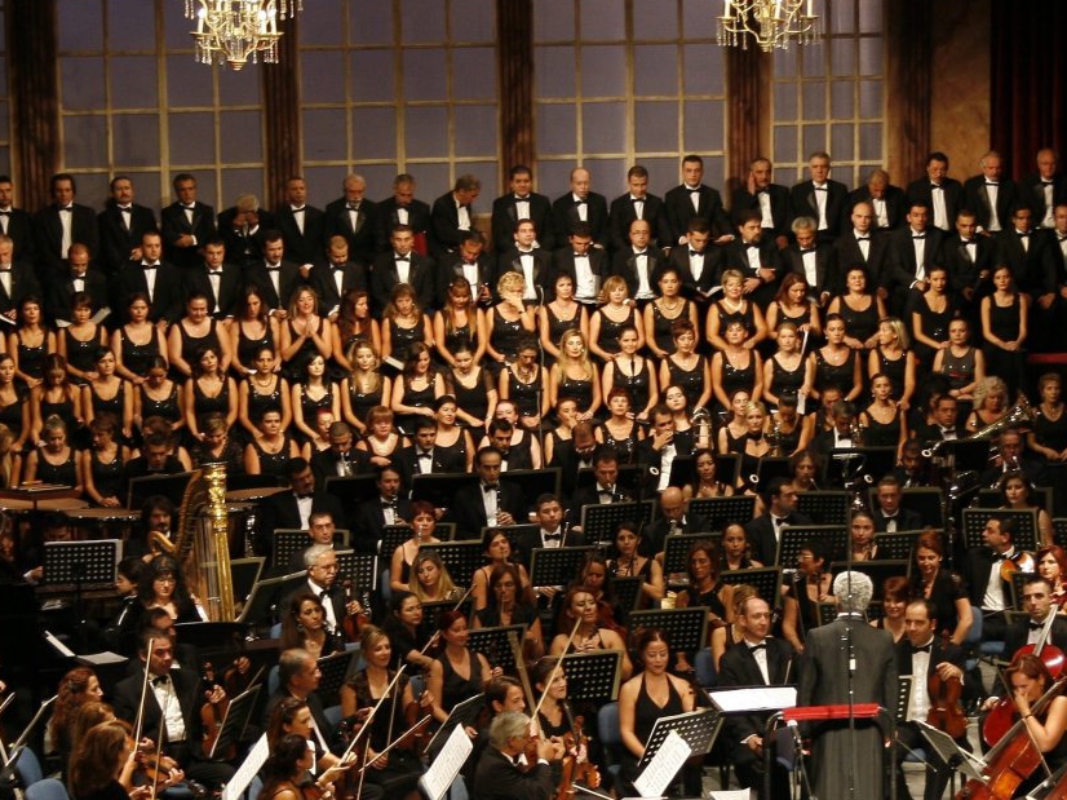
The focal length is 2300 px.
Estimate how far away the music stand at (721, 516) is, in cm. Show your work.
Edge pixels: (685, 517), (757, 513)
Physical size ≈ 40.2 cm
Size in pixels = √((757 − 685)² + (517 − 513)²) = 72 px
Distance = focal length × physical size ÷ size in pixels = 2300 × 40.2 ÷ 72 = 1284.2 cm
